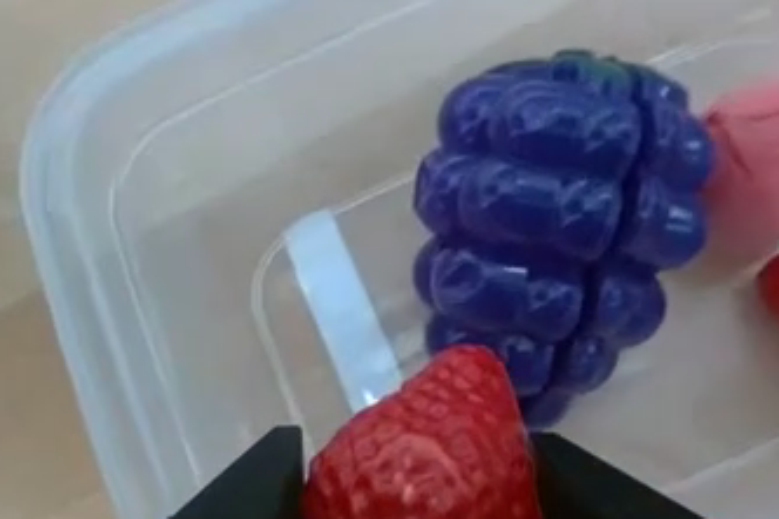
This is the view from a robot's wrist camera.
**Distance the end effector must still advance to draw even with the tupperware @ (111,369)? [mm] Reply in plain English.**
Counting only the direction the gripper points, the tupperware @ (111,369) is ahead of the jaw tips by 54 millimetres.

**How far must the fingertips go to be at the red strawberry @ (423,470)? [mm] Reply in plain English.**
Measured at the fingertips, my distance to the red strawberry @ (423,470) is 23 millimetres.

**Am I, at my fingertips, closer than 60 millimetres to the purple bumpy fruit @ (557,207)? Return a boolean.**
true

**Does the tupperware @ (111,369) sit on the left-hand side of the gripper in this picture? Return a boolean.**
true

